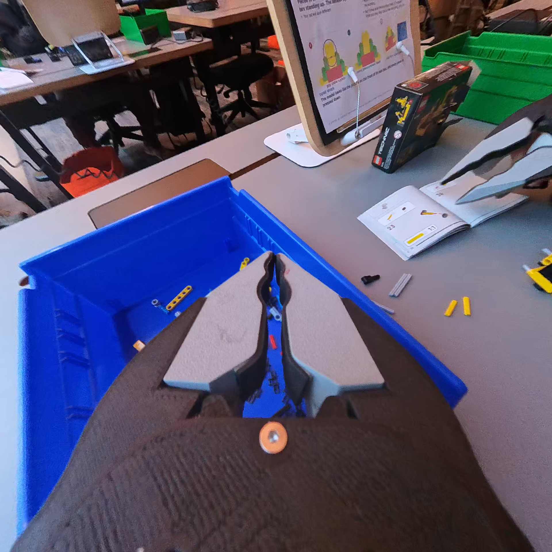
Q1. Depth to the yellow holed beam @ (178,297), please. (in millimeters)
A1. Its depth is about 292 mm.

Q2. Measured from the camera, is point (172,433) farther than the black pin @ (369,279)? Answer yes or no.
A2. No

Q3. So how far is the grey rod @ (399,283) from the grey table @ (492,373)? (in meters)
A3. It's about 0.118 m.

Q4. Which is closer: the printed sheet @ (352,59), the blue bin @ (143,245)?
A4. Pretty sure it's the blue bin.

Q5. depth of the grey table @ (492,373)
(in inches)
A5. The depth is 8.7 in.

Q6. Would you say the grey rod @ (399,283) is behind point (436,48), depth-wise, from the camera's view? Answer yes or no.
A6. No

